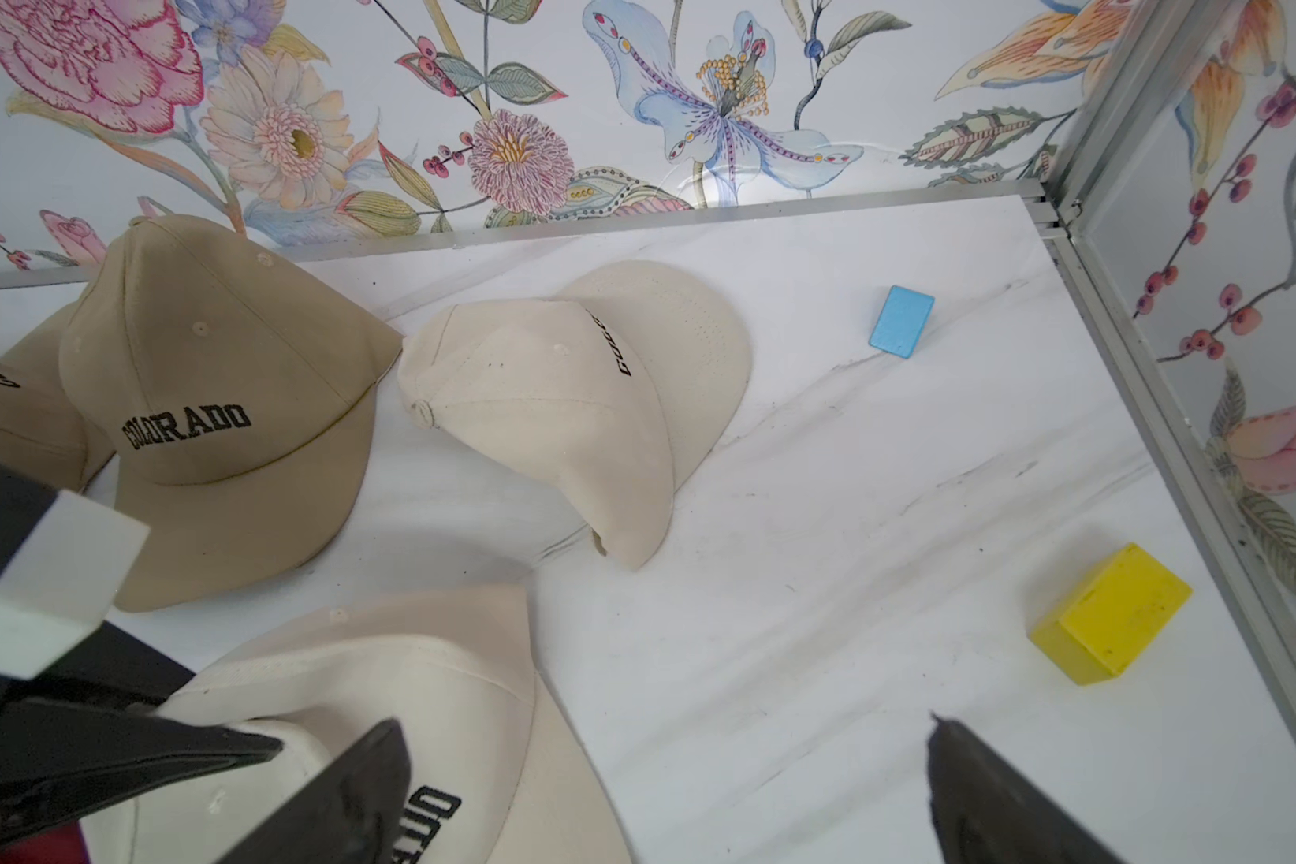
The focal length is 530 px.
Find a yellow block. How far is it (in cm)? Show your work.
Pixel: (1111, 612)
Edge pixels: (1060, 668), (1163, 566)
Size in pixels = √((1163 − 1060)² + (668 − 566)²) = 145 px
True size ≈ 6.6 cm
Distance = focal length × true size ÷ size in pixels = 530 × 6.6 ÷ 145 = 24.1 cm
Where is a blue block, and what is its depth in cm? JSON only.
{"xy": [902, 320], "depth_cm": 35.6}
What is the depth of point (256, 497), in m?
0.336
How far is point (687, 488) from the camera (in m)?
0.330
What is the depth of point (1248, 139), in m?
0.332
